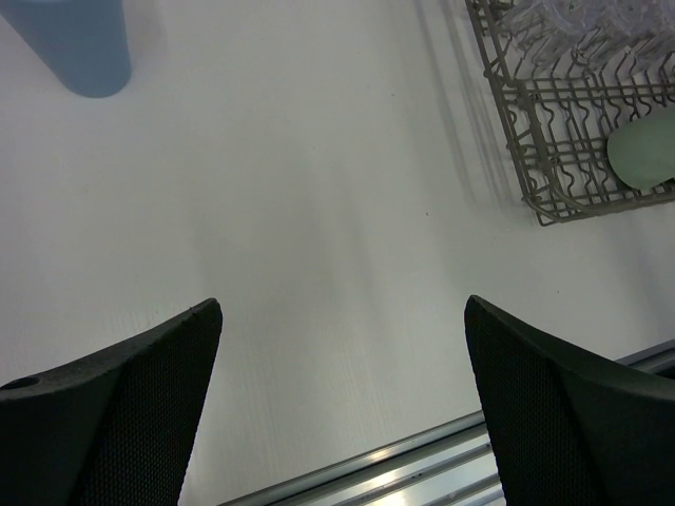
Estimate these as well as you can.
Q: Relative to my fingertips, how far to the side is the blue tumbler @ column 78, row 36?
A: Left: 179 mm.
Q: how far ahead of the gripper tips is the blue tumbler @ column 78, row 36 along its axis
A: About 212 mm.
